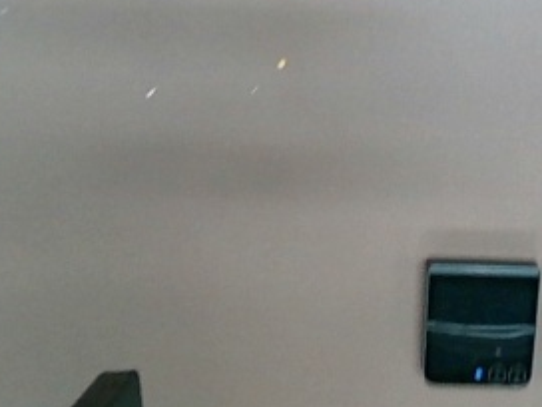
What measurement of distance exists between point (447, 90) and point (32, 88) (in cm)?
25.3

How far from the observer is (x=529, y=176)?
1.527 feet

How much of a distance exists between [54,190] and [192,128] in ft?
0.317

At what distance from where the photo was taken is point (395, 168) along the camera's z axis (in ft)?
1.568

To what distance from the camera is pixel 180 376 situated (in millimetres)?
546

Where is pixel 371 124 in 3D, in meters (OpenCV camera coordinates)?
(0.062, -0.048, 0.472)

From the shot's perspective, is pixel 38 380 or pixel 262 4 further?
pixel 38 380

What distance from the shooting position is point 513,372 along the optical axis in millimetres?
497

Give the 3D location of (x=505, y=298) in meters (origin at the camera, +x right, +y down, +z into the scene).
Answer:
(0.147, 0.061, 0.482)

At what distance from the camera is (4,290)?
545mm

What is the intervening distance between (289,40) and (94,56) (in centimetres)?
11.9

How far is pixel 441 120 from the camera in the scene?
0.464 meters

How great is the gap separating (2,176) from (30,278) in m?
0.068

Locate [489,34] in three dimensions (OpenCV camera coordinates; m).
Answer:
(0.129, -0.100, 0.442)

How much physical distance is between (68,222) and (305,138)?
0.160m

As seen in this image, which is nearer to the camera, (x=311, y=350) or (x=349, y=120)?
(x=349, y=120)

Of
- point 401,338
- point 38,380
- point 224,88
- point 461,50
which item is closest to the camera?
point 461,50

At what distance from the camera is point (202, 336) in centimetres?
53.4

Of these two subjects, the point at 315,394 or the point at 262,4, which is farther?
the point at 315,394

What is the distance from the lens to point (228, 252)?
51.3 centimetres

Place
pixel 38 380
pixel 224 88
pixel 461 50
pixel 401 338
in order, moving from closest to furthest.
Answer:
pixel 461 50 → pixel 224 88 → pixel 401 338 → pixel 38 380

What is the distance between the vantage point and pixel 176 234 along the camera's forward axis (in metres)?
0.514

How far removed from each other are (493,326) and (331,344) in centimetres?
10.6
